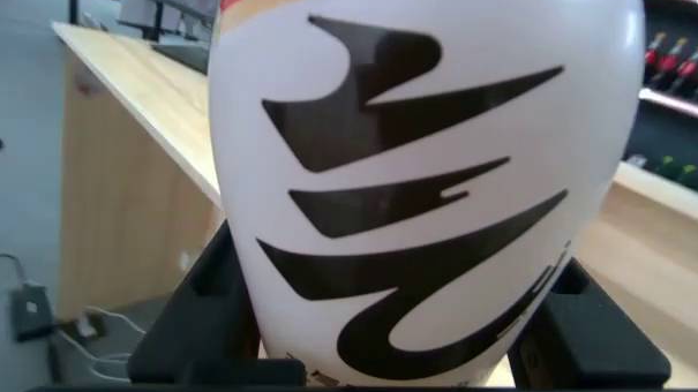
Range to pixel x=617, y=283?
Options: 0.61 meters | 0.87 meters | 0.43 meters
0.61 meters
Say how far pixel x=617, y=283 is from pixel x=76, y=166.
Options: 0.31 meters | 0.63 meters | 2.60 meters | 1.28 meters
1.28 meters
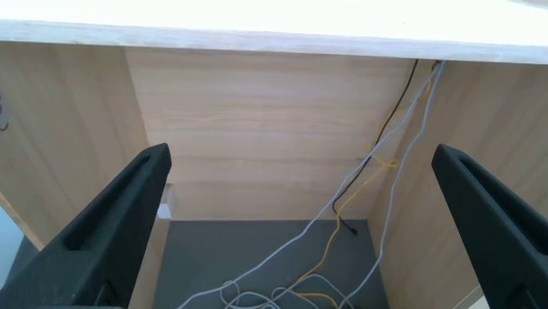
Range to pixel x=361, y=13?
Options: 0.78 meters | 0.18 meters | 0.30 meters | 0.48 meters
0.30 meters
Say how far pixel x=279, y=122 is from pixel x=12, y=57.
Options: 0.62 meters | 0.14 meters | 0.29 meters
0.62 meters
